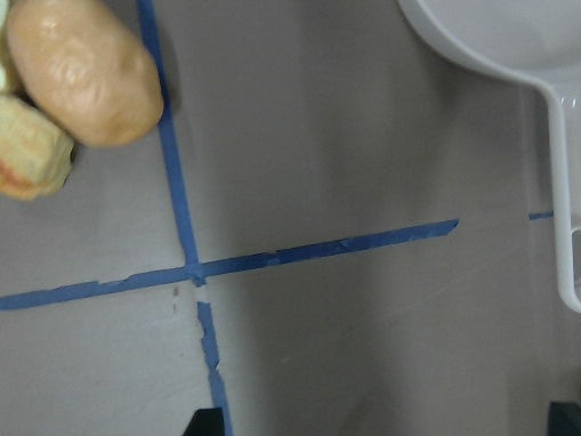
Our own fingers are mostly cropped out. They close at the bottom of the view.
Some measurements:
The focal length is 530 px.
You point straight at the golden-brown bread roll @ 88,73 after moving 14.6 cm left and 12.6 cm up.
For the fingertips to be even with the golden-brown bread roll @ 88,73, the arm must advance 13.1 cm.
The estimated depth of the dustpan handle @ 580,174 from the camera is 30.6 cm.
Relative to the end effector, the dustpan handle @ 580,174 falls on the right.
